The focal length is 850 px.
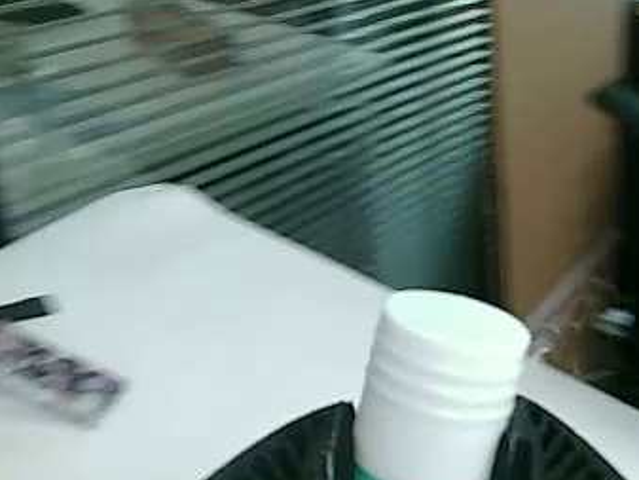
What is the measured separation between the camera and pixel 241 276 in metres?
0.783

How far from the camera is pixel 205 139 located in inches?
40.61

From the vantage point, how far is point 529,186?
1.447 meters

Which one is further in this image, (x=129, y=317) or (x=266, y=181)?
(x=266, y=181)

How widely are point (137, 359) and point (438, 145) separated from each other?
0.850m

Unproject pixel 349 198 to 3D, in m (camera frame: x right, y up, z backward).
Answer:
(0.045, 0.062, -1.279)

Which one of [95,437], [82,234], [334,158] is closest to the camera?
[95,437]

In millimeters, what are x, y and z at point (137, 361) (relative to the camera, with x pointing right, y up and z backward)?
(-139, -94, -684)

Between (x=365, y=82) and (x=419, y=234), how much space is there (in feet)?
1.080

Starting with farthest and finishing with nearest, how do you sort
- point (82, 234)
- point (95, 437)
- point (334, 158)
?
1. point (334, 158)
2. point (82, 234)
3. point (95, 437)

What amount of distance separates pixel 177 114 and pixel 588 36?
0.813m

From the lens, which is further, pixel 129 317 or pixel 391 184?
pixel 391 184

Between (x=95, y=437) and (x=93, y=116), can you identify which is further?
(x=93, y=116)

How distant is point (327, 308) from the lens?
2.418 ft

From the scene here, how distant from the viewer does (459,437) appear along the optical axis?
0.124 m

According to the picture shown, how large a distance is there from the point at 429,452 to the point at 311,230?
3.636 feet

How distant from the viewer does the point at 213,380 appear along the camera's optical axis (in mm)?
661

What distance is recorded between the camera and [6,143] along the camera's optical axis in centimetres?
84.0

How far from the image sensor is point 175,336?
2.328 feet

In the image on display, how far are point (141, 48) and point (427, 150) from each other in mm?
595

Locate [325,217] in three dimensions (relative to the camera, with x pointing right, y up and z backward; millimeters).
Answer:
(9, 33, -1247)

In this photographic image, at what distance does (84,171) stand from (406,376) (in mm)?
836

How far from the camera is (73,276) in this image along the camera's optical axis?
30.96 inches
